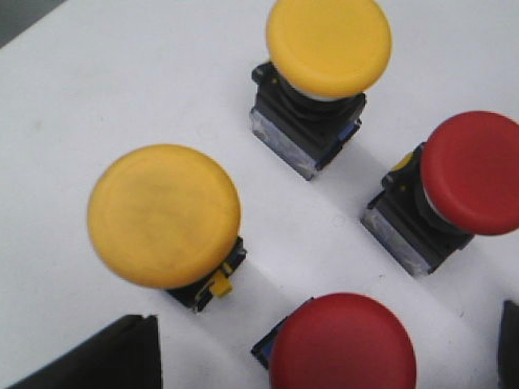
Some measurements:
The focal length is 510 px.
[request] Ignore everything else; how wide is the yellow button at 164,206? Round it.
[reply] The yellow button at 164,206 is roughly 4cm across.
